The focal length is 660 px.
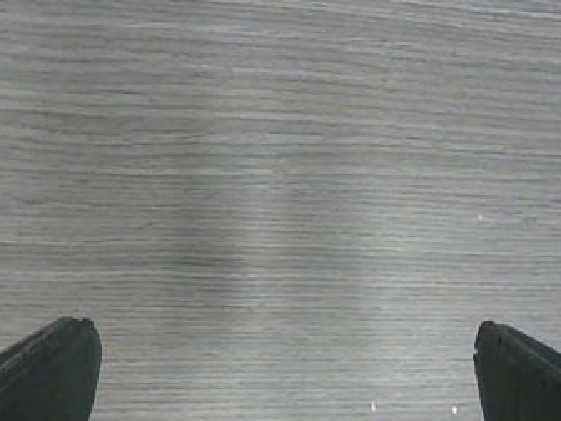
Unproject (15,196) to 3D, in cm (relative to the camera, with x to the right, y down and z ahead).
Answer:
(-9.0, -0.5, 22.8)

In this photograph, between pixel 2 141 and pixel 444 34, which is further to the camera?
pixel 444 34

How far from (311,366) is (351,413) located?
25 millimetres

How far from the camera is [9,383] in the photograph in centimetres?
10.4

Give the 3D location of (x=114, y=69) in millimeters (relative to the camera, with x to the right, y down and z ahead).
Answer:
(-57, -48, 232)

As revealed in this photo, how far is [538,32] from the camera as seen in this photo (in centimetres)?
25.9

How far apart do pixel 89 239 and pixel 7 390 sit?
0.133m

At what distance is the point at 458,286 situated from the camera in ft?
0.839

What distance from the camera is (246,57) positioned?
24.0 cm

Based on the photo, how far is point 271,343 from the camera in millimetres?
244

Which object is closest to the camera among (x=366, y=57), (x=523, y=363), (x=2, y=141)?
(x=523, y=363)

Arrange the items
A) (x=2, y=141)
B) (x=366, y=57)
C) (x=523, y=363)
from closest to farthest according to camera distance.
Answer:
(x=523, y=363) → (x=2, y=141) → (x=366, y=57)

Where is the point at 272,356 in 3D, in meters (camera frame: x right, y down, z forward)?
(-0.003, 0.055, 0.244)

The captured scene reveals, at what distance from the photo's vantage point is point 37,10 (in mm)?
228

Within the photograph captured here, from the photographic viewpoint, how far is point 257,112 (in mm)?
241

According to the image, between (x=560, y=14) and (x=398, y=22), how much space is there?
68mm

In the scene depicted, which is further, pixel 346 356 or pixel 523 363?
pixel 346 356

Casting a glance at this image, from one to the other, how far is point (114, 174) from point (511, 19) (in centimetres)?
16.2

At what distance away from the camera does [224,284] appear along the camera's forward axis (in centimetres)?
24.0

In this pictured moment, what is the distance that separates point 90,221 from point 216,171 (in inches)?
1.86

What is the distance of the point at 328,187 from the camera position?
0.246m

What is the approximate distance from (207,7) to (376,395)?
0.516 feet
